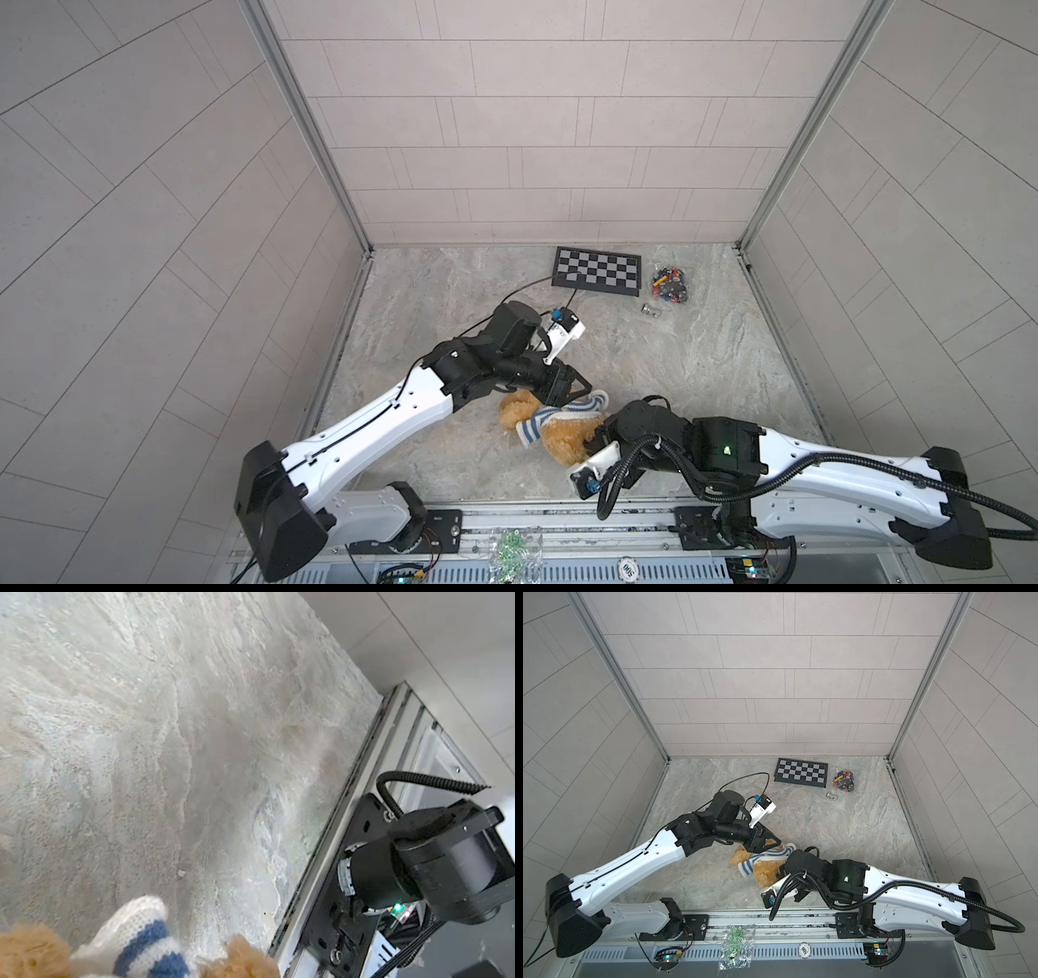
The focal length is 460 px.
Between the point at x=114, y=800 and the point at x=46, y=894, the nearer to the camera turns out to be the point at x=46, y=894.
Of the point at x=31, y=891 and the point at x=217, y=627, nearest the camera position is the point at x=31, y=891.
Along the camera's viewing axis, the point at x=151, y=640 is 43 cm out.
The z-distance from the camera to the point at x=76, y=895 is 31 cm.
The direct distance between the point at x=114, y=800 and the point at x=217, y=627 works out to 23 cm.
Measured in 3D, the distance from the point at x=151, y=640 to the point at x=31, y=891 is 24 cm.
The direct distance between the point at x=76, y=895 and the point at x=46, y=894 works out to 2 cm.
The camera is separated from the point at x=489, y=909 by 35 cm.
